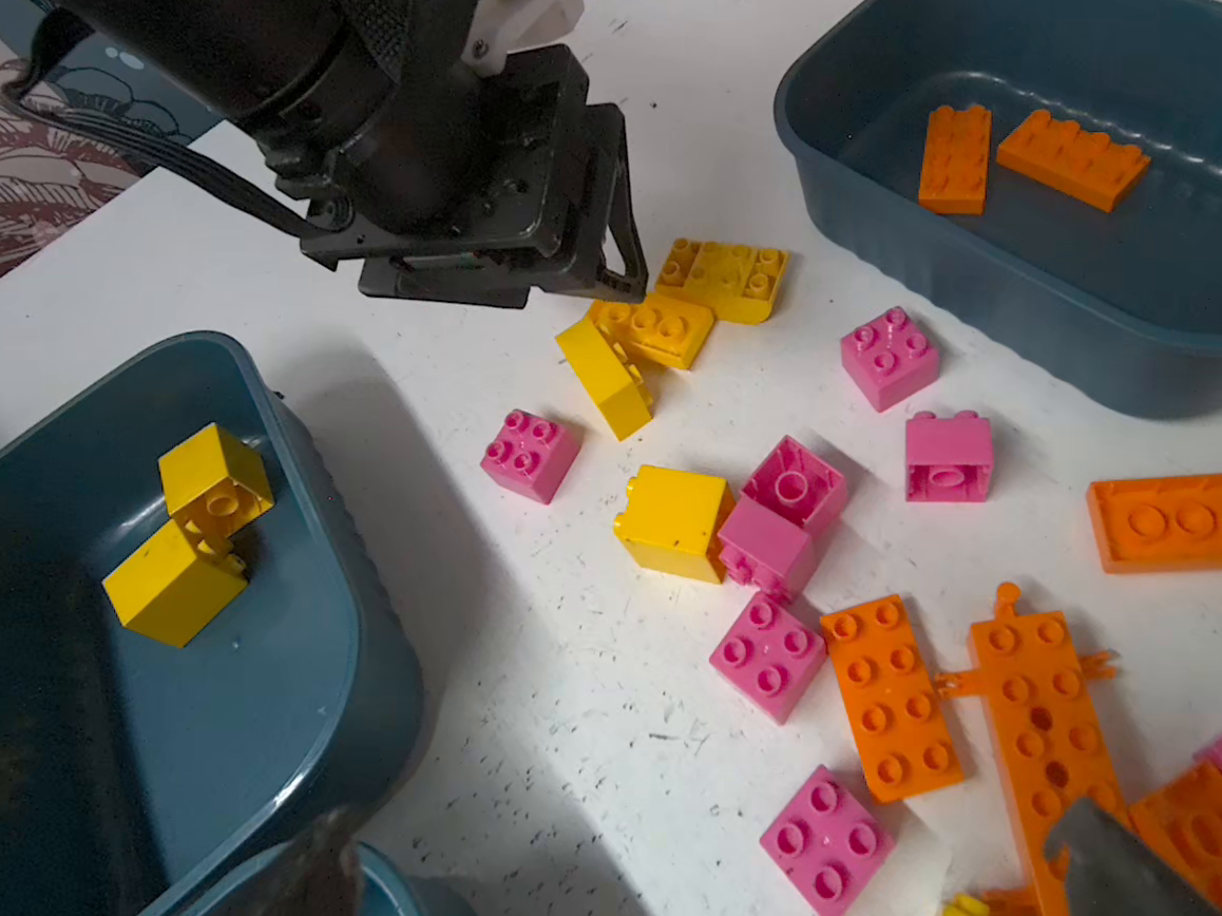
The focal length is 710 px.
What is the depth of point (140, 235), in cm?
52.3
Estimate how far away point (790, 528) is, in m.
0.272
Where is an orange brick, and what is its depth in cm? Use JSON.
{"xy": [1199, 827], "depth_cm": 21.6}
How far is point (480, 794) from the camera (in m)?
0.278
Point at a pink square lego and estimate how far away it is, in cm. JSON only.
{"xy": [826, 840], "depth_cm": 22.9}
